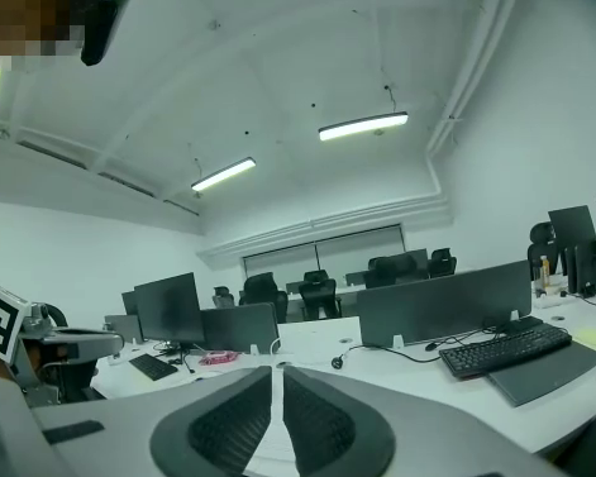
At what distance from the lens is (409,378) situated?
436mm

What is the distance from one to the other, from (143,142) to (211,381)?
3.682 m

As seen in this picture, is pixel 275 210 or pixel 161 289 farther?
pixel 275 210

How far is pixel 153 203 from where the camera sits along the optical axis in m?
3.412

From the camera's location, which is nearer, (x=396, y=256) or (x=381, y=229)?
(x=396, y=256)

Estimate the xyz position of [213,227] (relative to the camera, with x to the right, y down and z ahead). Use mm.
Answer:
(-2051, -322, 4425)

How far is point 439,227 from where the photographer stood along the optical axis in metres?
3.462

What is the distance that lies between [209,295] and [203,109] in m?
3.628

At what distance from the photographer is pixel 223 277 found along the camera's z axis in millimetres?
4347

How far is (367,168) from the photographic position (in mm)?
3657

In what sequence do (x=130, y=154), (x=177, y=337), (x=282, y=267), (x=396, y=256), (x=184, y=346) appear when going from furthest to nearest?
(x=282, y=267) > (x=130, y=154) > (x=396, y=256) > (x=184, y=346) > (x=177, y=337)

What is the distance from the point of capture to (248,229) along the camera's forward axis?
414.4 centimetres

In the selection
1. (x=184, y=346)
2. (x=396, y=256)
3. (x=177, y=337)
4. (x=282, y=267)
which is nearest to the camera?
(x=177, y=337)

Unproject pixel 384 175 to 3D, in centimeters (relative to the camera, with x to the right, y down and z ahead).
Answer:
(164.4, -123.8, 356.8)

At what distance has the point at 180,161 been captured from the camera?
10.136 feet

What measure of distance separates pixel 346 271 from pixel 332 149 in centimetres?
247.5

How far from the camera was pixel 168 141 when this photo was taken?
2.584 meters

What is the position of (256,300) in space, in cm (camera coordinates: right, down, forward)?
(-38.7, 57.5, 168.7)

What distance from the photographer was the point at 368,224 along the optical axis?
3.791 metres

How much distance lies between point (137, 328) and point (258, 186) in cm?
361.5

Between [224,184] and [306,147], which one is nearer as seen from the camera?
[306,147]

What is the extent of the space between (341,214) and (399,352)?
3018 millimetres

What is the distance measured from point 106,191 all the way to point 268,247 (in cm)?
340.1
